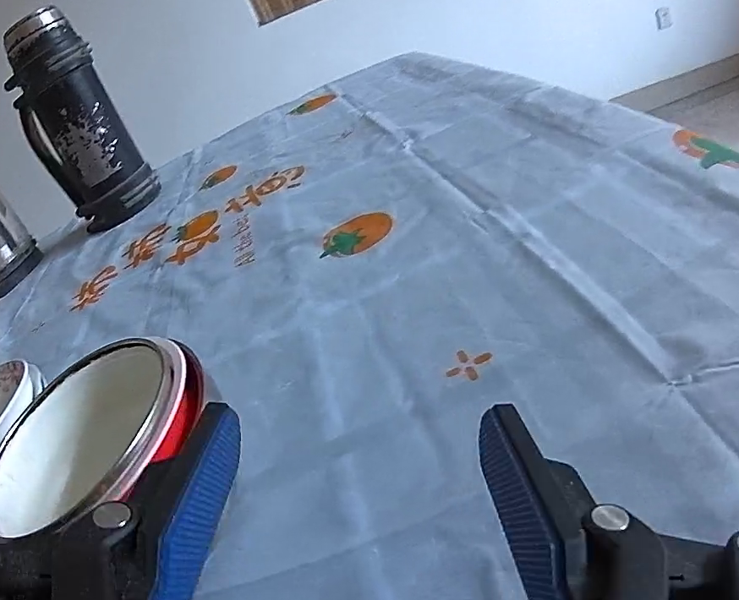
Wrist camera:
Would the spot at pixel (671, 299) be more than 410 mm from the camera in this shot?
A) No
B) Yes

A) No

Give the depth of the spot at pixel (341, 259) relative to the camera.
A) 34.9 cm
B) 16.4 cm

A) 34.9 cm

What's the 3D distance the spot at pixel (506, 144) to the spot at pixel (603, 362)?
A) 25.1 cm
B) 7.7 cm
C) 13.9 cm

A) 25.1 cm

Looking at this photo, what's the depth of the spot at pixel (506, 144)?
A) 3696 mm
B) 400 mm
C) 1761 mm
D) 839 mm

B) 400 mm

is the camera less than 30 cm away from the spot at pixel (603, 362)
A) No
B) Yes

B) Yes

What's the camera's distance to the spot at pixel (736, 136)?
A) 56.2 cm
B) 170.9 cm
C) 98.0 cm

B) 170.9 cm

